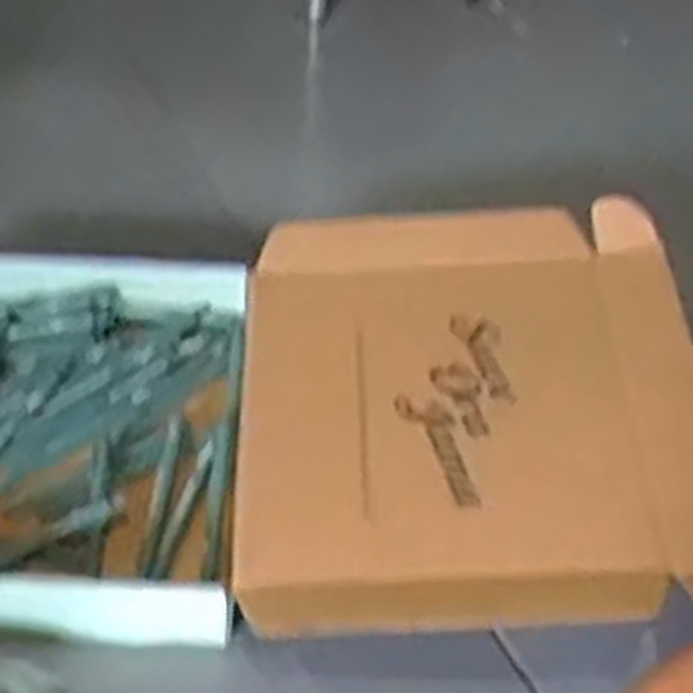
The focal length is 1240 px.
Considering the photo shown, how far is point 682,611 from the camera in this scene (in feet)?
2.202

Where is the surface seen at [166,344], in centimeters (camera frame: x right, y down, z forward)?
(-13.4, -0.2, 92.0)

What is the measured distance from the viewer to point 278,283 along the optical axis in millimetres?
918

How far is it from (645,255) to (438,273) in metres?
0.146

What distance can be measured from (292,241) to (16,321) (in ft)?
0.701

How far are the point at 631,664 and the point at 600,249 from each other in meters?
0.349

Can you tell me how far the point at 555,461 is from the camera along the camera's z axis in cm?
77.1

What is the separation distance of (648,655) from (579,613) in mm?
51

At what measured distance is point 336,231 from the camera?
3.125ft

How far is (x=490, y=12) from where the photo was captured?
1406mm

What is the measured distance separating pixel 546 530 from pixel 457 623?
0.077 meters

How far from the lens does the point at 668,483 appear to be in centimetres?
75.0

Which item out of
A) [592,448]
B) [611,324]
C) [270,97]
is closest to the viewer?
[592,448]

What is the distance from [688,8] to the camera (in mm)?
1549

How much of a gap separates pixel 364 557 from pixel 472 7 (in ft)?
2.920

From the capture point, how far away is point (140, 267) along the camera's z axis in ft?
3.080

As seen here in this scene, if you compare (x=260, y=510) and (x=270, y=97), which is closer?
(x=260, y=510)

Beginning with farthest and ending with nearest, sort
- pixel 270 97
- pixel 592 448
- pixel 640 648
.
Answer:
1. pixel 270 97
2. pixel 592 448
3. pixel 640 648

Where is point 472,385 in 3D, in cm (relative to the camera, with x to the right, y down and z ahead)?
(8.3, 2.6, 82.4)

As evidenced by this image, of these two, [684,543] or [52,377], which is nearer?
[684,543]

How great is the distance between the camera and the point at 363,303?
885mm

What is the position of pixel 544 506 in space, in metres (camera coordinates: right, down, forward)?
(0.119, 0.096, 0.745)

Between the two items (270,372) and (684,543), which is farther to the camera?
(270,372)
